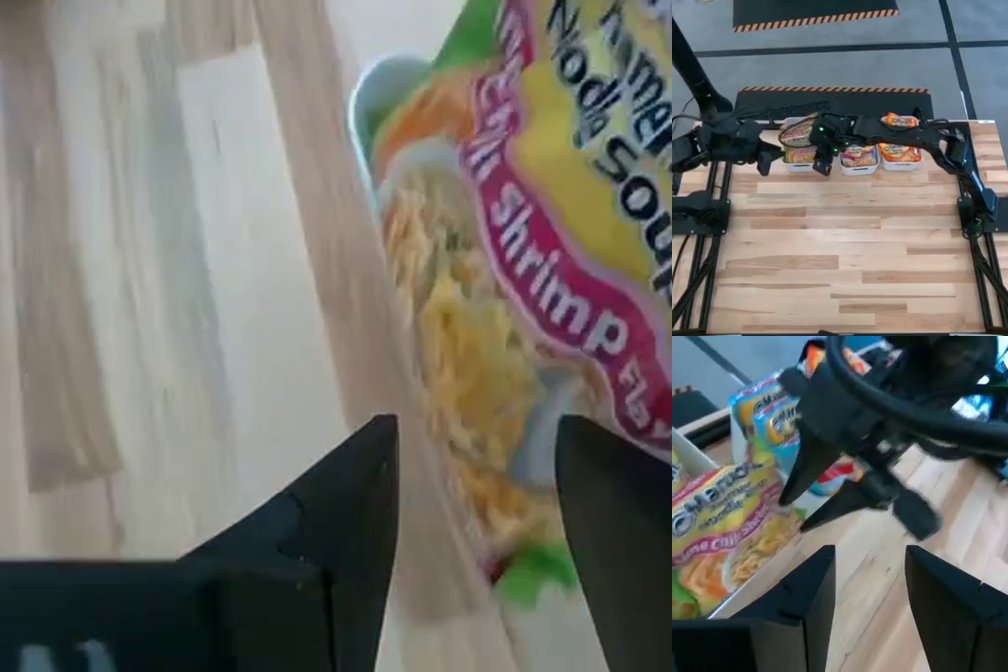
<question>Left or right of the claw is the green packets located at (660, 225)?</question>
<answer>right</answer>
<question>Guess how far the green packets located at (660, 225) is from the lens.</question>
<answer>0.097 meters</answer>
